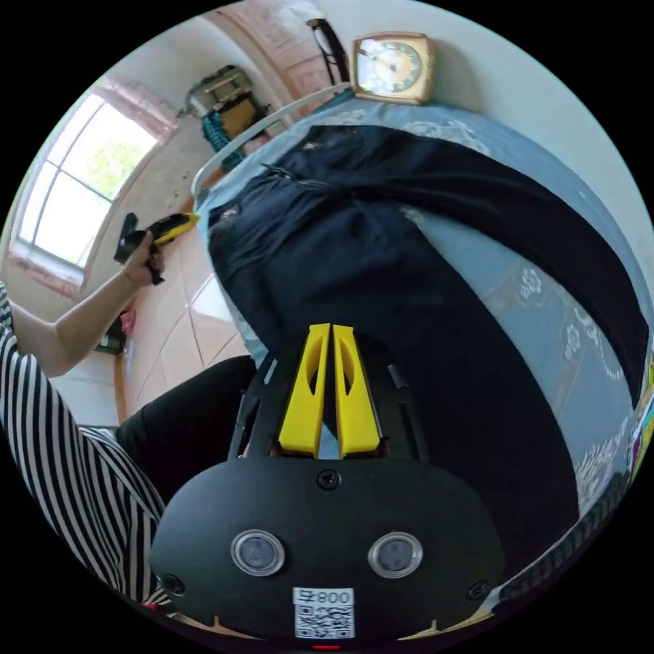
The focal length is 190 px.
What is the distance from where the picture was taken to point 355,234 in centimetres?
25.6

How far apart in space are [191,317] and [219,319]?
0.47m

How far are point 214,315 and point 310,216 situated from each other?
134.4 cm

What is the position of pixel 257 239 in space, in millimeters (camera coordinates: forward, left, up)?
(321, 136, 177)

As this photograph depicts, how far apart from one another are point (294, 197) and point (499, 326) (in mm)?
399

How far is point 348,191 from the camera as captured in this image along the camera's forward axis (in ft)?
0.92

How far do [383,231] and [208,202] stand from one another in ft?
2.24

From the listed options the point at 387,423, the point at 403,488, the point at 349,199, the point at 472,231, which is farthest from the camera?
the point at 349,199

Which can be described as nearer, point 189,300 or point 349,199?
point 349,199

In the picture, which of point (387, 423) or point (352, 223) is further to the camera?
point (352, 223)

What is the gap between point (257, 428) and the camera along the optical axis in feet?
0.21

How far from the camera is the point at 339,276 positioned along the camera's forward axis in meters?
0.25

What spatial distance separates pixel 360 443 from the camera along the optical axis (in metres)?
0.06

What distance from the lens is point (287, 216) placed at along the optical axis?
1.022ft

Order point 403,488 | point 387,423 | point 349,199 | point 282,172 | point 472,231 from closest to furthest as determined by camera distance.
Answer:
point 403,488 → point 387,423 → point 472,231 → point 349,199 → point 282,172

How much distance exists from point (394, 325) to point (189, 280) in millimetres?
2203

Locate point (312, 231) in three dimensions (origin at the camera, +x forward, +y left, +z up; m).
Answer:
(0.283, 0.029, 0.164)

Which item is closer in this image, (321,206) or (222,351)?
(321,206)

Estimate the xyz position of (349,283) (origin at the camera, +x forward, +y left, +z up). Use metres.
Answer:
(0.239, -0.024, 0.064)

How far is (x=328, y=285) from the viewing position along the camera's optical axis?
249mm

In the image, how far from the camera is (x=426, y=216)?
23.1cm

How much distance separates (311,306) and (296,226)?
15.8 centimetres

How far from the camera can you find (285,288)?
27.2 cm
